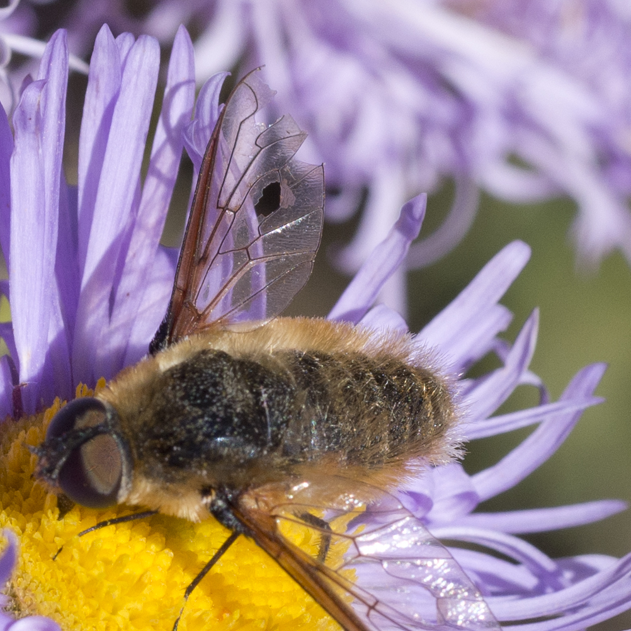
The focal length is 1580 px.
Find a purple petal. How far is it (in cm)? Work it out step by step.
Location: (114, 203)
Opposite edges: (80, 378), (146, 36)
Size in the image = sqrt((146 - 80)^2 + (378 - 36)^2) = 348 px
Actual size: about 1.1 cm
Distance from the camera = focal length * actual size / size in the image = 1580 * 1.1 / 348 = 5.0 cm
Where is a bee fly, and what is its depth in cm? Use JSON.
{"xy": [291, 428], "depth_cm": 4.5}
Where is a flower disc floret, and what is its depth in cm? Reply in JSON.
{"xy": [147, 593], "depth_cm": 4.5}
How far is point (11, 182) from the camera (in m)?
0.047
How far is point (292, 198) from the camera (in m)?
0.052
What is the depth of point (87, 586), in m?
0.045
